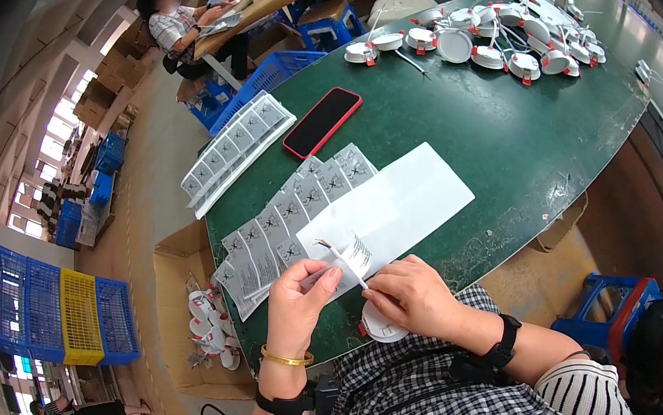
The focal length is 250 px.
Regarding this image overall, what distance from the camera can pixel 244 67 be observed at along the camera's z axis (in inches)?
54.54

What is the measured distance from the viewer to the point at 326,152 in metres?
0.446

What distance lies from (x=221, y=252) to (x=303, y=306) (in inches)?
11.46

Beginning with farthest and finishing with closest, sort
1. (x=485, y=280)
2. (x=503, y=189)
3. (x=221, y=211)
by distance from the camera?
(x=485, y=280), (x=221, y=211), (x=503, y=189)

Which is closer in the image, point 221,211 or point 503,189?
point 503,189

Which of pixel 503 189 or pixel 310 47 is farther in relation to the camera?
pixel 310 47

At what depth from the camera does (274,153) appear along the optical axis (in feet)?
1.636

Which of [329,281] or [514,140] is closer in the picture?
[329,281]

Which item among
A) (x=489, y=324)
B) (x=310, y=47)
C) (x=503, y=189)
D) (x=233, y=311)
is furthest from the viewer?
(x=310, y=47)

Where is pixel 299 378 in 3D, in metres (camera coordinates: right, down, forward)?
(-0.041, 0.210, 0.259)

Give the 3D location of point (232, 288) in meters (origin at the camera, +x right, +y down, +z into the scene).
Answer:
(-0.185, 0.147, 0.428)

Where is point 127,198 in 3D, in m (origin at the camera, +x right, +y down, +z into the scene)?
(-2.402, -0.140, 2.270)

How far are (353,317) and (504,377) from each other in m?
0.251

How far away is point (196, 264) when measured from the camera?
0.750m

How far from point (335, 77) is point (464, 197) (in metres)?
0.380

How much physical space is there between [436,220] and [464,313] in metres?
0.136

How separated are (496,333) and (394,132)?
0.346 metres

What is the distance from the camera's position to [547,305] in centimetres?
72.3

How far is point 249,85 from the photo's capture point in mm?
1315

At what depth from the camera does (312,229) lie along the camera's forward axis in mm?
398

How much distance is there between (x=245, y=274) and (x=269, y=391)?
22.5 cm

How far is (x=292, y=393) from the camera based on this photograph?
24.1 cm

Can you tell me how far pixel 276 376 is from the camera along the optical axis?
0.236 meters
